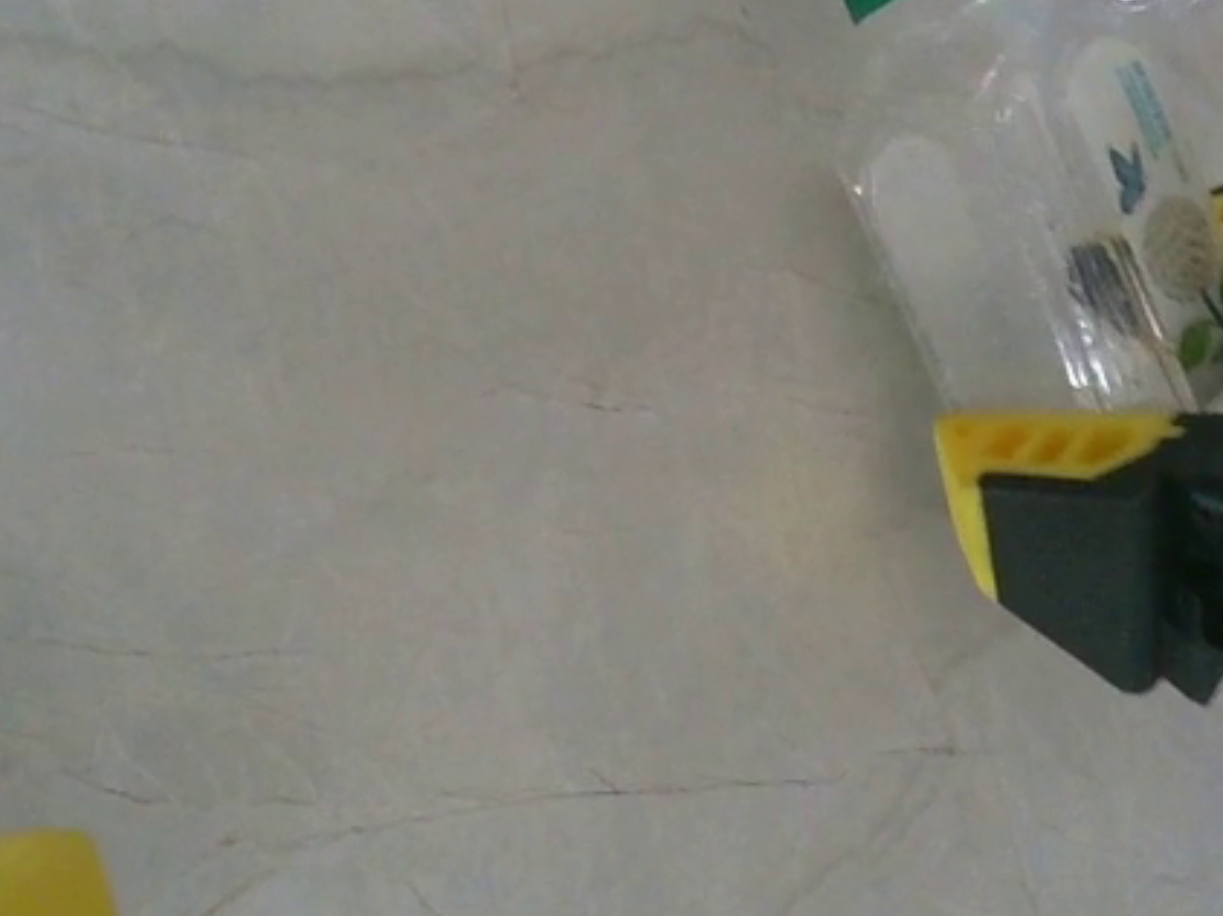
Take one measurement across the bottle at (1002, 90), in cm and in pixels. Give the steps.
Physical size ≈ 6.1 cm
Opposite edges: (842, 163), (1120, 37)
Apparent size = sqrt((1120 - 842)^2 + (163 - 37)^2) = 305 px
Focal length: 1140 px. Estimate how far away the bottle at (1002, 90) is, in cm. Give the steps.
Depth = focal length * physical size / apparent size = 1140 * 6.1 / 305 = 22.8 cm
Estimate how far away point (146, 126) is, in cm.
20.2
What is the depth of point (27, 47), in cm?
19.3
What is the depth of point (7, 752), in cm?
17.8
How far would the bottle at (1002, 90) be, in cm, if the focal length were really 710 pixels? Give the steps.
Depth = focal length * physical size / apparent size = 710 * 6.1 / 305 = 14.2 cm
